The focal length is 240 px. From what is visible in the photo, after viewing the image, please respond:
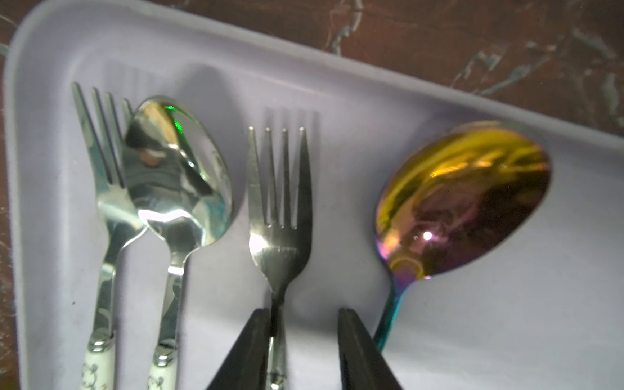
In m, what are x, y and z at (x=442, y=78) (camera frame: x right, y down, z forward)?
(0.041, -0.034, 0.076)

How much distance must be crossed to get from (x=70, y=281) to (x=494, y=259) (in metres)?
0.170

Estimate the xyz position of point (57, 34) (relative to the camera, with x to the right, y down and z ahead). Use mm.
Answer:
(-79, -46, 69)

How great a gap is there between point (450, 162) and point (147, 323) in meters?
0.131

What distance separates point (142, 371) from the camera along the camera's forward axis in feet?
0.374

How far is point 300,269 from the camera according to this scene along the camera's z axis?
0.093 metres

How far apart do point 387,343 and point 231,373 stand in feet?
0.206

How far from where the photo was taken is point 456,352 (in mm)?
99

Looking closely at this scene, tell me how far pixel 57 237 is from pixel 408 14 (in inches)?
5.90

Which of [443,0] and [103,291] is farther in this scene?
[103,291]

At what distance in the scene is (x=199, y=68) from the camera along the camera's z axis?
0.249 ft

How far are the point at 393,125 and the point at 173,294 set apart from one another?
0.104 meters

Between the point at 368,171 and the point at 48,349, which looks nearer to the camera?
the point at 368,171

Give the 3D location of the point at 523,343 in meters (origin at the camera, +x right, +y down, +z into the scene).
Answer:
(0.079, 0.051, 0.096)

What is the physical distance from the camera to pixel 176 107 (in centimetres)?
6.3

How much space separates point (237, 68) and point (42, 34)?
0.059m

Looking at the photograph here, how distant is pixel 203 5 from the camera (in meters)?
0.074

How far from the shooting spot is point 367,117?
7.6cm

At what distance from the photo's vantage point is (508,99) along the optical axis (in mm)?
76

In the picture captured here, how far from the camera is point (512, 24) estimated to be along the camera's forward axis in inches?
2.79

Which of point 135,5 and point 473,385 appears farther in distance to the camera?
point 473,385
